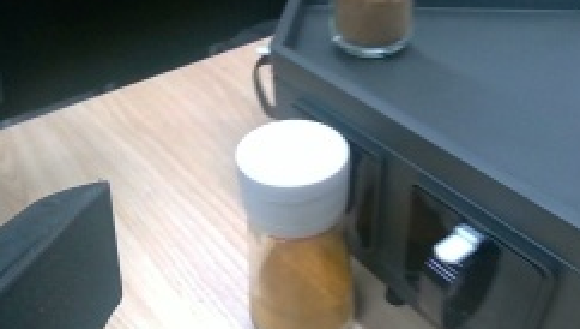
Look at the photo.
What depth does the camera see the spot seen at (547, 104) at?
The camera is 13.1 inches from the spot seen at (547, 104).

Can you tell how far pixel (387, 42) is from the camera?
Close to 14.7 inches.

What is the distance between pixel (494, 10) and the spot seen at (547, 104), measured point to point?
Around 6.3 inches, point to point.

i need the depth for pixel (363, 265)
Estimated at 14.6 inches.

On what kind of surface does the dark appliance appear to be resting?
A light wood-grain tabletop

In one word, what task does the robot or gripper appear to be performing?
Grasping

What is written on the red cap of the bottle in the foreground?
The cap is white, not red, and no writing is visible on it.

